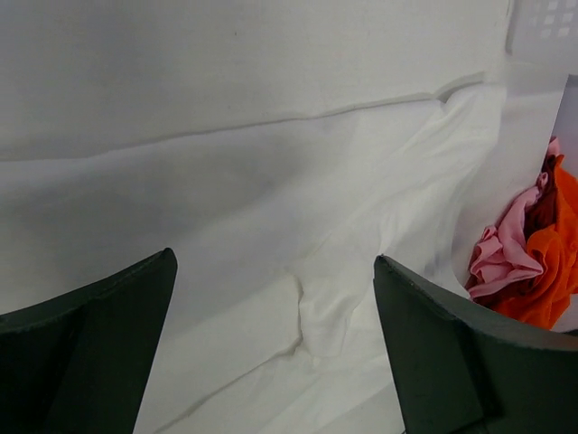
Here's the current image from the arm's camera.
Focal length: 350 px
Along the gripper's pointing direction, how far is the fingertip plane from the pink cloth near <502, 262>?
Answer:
Around 16.6 cm forward.
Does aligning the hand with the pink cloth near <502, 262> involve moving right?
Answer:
yes
